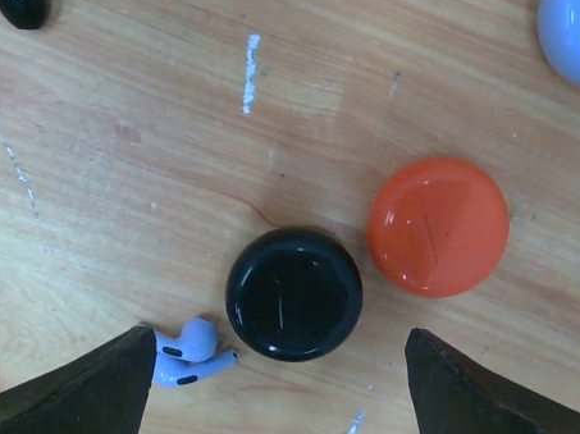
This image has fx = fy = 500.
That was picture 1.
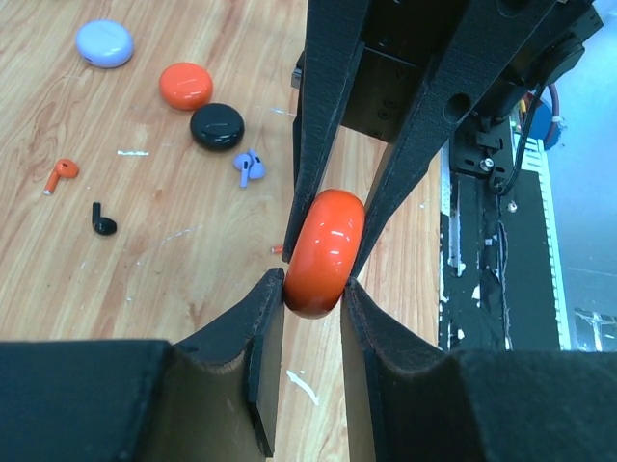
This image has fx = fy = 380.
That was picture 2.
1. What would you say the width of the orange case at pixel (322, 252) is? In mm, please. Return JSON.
{"answer_mm": 20}
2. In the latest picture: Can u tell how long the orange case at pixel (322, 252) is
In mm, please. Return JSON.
{"answer_mm": 46}
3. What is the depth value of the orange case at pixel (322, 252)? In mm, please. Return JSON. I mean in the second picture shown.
{"answer_mm": 120}
